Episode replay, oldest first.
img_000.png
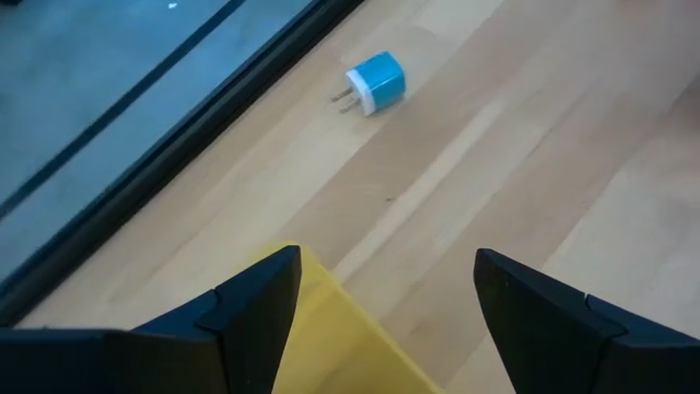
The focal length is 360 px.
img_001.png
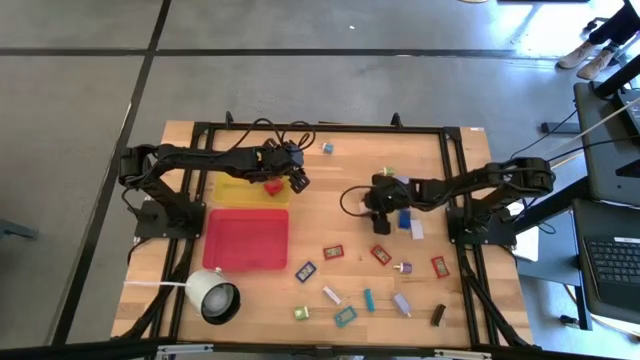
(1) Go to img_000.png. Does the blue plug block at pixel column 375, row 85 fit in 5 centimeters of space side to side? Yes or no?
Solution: yes
